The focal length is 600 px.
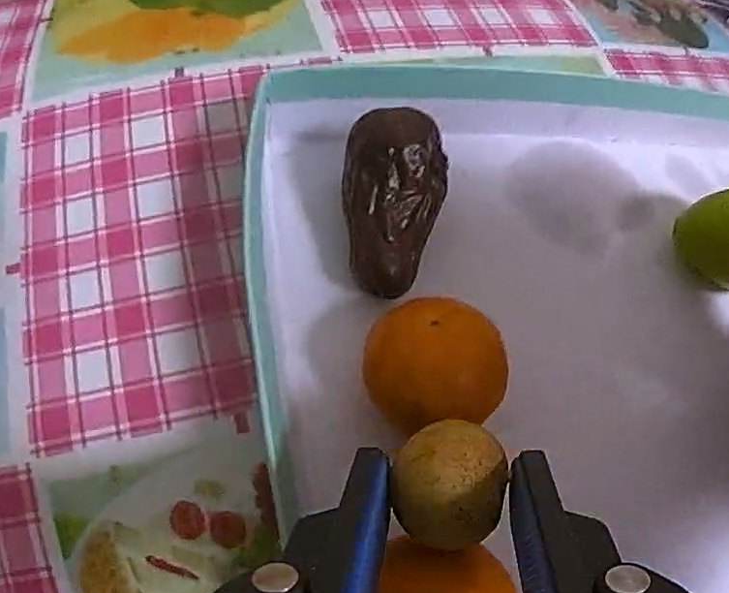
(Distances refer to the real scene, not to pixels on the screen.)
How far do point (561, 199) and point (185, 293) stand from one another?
0.423 feet

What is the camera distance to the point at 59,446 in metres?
0.143

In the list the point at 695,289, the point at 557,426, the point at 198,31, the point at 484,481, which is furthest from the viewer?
the point at 198,31

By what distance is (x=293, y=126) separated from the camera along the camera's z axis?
186mm

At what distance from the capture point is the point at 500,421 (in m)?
0.159

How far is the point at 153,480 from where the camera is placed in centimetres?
14.3

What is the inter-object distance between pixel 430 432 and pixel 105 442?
0.292 ft

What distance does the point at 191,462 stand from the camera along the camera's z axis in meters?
0.147

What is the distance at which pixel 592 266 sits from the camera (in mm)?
187

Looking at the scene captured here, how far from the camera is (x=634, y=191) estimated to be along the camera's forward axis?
20.6 centimetres

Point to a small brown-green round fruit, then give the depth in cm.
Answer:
[449, 483], 10.8 cm

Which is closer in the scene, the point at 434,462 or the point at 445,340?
the point at 434,462

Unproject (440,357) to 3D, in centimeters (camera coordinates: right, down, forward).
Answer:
(1.7, 1.4, 13.4)

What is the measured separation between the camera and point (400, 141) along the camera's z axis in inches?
6.33

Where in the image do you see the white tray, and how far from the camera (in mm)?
(636, 393), 168 mm

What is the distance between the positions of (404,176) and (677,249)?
11.1 cm

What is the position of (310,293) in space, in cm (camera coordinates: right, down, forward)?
(-1.5, -0.1, 16.8)

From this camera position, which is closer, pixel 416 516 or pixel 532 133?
pixel 416 516

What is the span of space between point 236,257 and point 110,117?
0.073m
